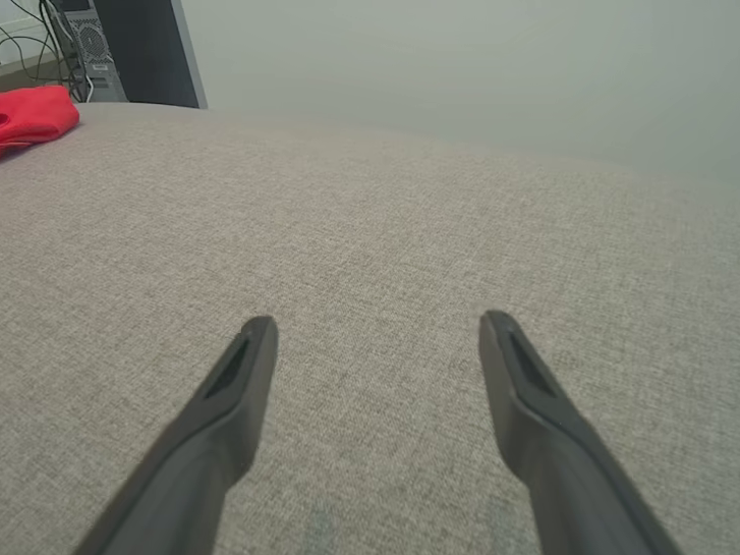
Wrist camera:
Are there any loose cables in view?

Yes, at the top left.

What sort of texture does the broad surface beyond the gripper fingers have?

A fine, flecked, woven-looking texture

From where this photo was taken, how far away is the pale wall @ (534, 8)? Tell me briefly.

About 0.547m from the camera.

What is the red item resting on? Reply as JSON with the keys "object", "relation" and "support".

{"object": "red item", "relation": "on", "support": "grey-beige fabric-like surface"}

